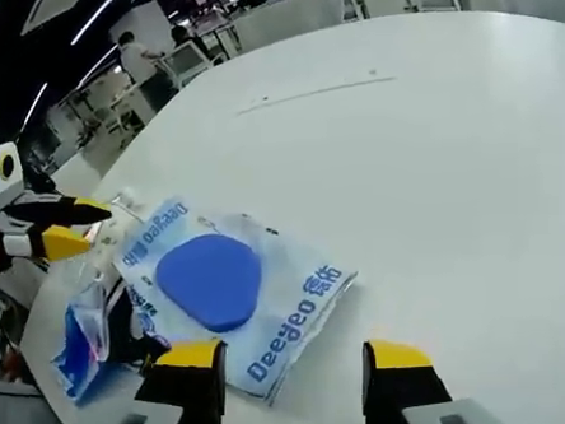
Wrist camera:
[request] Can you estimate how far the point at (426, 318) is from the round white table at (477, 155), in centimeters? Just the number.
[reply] 16.6
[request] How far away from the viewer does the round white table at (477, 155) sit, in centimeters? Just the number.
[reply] 20.1
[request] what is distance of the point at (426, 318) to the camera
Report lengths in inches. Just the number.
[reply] 5.5
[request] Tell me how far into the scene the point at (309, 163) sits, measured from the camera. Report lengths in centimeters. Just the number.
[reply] 28.7
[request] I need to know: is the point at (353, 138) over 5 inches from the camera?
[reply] Yes
